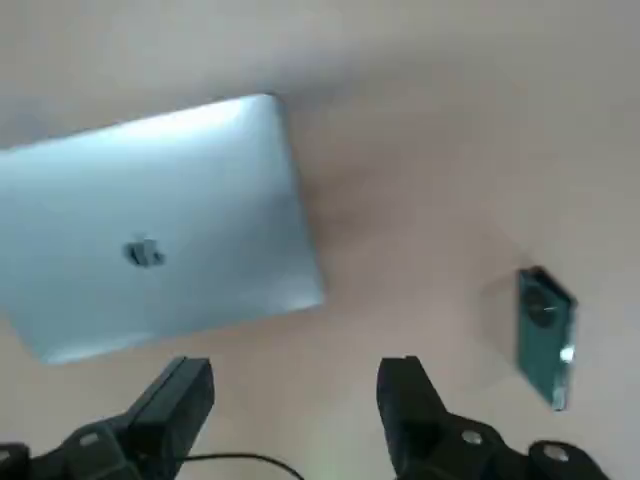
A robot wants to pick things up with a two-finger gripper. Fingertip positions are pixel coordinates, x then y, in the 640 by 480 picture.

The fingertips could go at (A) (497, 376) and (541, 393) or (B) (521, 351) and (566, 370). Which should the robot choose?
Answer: B

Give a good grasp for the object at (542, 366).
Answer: [[517, 369], [572, 350]]

